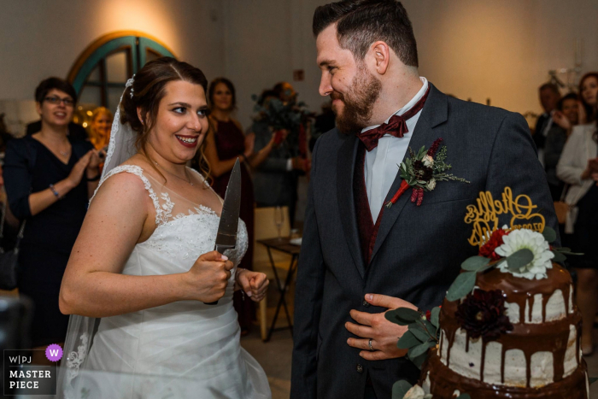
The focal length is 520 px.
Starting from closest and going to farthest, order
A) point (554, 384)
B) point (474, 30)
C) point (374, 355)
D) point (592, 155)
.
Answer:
point (554, 384) < point (374, 355) < point (592, 155) < point (474, 30)

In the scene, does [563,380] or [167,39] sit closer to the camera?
[563,380]

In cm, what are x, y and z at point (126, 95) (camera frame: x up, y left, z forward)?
(39, 65, 196)

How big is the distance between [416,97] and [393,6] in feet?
0.90

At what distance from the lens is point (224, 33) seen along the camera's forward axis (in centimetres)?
900

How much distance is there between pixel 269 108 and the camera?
4.71m

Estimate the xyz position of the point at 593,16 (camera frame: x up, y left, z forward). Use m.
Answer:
(1.93, -3.10, 5.49)

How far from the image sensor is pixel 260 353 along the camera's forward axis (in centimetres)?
401

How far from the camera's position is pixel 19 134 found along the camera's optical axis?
17.6 feet

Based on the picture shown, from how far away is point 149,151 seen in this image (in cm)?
185

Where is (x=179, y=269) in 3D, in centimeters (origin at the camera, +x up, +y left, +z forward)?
(-23, 39, 170)

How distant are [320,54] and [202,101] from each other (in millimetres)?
530

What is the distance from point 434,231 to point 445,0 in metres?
6.28

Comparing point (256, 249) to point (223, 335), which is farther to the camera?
point (256, 249)

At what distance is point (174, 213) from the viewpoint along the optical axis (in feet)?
5.72

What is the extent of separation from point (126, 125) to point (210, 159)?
214 cm

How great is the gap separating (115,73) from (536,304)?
693cm

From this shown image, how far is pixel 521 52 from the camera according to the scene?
617cm

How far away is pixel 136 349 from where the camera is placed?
1.66 m

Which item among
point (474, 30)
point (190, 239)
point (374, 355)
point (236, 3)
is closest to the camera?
point (374, 355)

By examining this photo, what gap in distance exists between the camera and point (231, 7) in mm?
8953

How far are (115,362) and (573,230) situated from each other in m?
3.36

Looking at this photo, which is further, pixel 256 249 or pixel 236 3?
pixel 236 3
